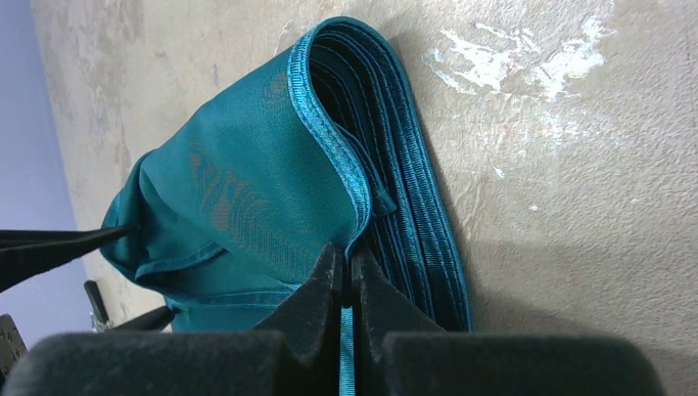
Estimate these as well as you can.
Operator: Identify whichever of the surface at (268, 180) and the surface at (430, 289) lies farther from the camera.
Robot: the surface at (268, 180)
Operator: Identify whichever of the surface at (121, 301) and the surface at (519, 102) lies farther from the camera.
Robot: the surface at (121, 301)
Operator: Identify whichever of the surface at (499, 133) and the surface at (629, 89) lies farther from the camera.
Robot: the surface at (499, 133)
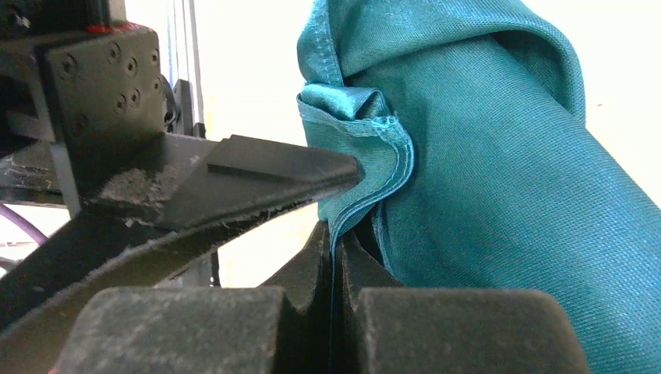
Operator: Identify whichever of the surface at (383, 174) and the surface at (525, 48) lies farther from the camera.
Robot: the surface at (383, 174)
Operator: Identify whichever of the surface at (597, 238) and the surface at (342, 186) lies farther from the camera.
Robot: the surface at (342, 186)
Operator: Identify whichever of the surface at (226, 95) and the surface at (413, 90) lies farther from the camera.
Robot: the surface at (226, 95)
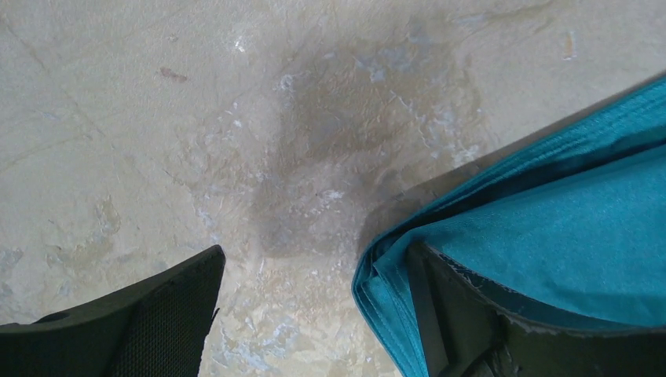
Operator: Identify whichever of the surface at (224, 46) and the surface at (177, 181) lies farther from the camera.
Robot: the surface at (177, 181)
Operator: Identify whichever of the surface at (457, 230) and the surface at (575, 44) lies farther from the camera.
Robot: the surface at (457, 230)
